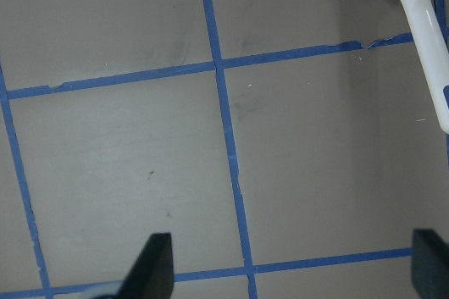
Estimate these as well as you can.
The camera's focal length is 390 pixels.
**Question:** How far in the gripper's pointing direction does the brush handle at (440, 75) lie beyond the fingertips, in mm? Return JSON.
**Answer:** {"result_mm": 181}

